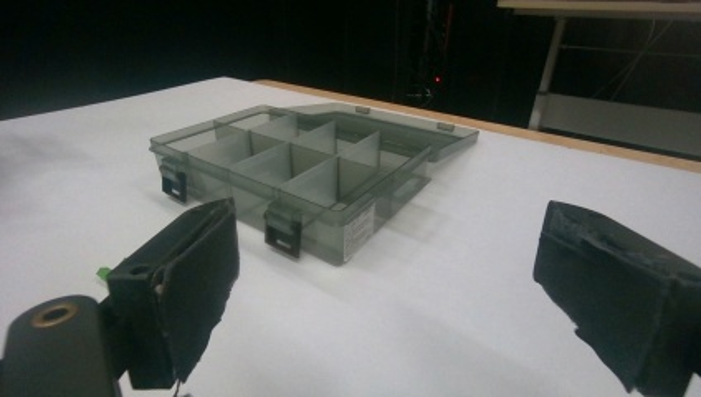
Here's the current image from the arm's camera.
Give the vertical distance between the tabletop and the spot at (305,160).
around 2.9cm
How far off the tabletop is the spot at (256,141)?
around 3.4cm
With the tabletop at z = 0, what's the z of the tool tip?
around 8.8cm
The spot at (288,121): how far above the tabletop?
around 3.5cm
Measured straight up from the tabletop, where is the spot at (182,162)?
around 3.6cm
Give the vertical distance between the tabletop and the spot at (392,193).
around 3.4cm
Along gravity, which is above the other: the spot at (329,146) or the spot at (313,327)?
the spot at (329,146)
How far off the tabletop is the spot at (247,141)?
around 3.3cm
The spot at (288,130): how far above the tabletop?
around 2.7cm
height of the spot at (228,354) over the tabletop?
around 0.0cm
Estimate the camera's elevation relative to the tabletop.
around 15.1cm
